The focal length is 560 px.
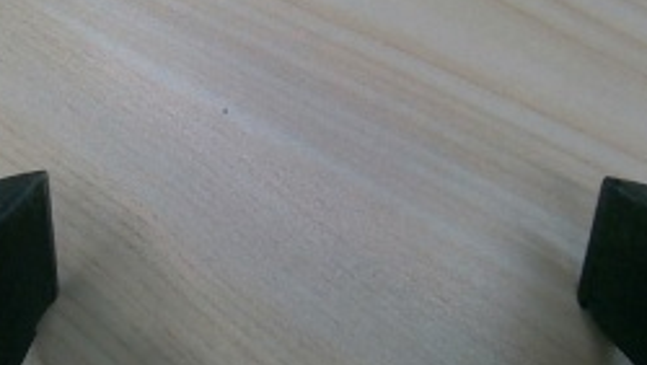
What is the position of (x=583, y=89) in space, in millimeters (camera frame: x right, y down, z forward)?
(54, -20, 123)

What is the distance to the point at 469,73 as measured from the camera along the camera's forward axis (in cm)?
12.2

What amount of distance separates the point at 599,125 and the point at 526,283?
0.039 m

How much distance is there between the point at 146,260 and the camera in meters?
0.098

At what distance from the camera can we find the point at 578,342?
101 millimetres

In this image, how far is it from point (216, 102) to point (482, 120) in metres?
0.054

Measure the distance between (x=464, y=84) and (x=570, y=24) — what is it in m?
0.031

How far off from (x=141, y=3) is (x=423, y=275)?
83 mm

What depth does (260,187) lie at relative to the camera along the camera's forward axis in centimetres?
10.6

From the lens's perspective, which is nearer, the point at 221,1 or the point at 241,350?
the point at 241,350

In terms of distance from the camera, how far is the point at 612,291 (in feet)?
0.277

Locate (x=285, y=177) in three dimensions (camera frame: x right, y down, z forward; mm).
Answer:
(-7, -1, 108)

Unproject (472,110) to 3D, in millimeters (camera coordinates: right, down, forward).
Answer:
(30, -15, 118)

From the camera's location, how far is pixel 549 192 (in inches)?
4.42

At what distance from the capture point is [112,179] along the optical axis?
10.4 centimetres

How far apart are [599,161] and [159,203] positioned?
86mm

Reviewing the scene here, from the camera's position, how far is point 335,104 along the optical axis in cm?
11.6

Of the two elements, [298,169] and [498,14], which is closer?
[298,169]

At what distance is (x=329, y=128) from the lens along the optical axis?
0.371ft
